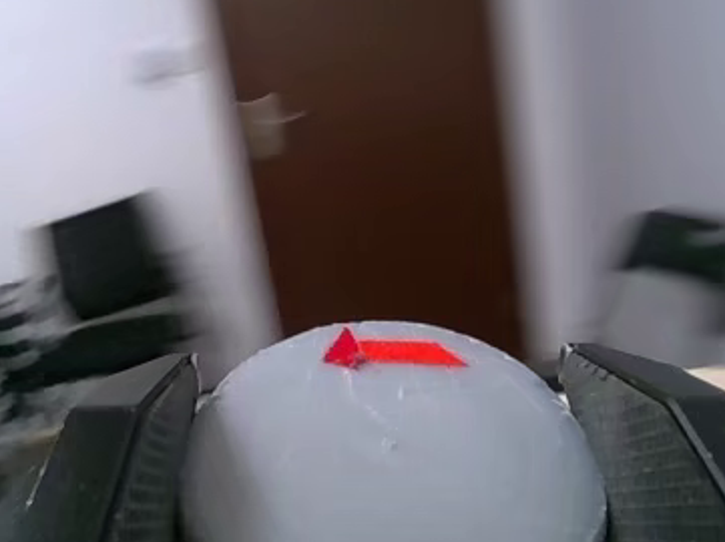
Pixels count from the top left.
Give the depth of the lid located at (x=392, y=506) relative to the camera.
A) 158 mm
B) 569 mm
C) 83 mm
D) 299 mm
C
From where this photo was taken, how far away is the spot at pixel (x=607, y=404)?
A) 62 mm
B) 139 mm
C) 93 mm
C
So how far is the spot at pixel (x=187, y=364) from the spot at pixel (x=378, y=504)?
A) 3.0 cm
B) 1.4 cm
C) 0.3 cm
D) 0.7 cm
A
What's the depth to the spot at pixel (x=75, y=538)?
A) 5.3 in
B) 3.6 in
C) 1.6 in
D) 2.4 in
D
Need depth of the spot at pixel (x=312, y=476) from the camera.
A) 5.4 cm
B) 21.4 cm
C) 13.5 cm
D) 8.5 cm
D
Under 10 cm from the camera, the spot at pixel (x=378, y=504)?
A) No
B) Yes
B
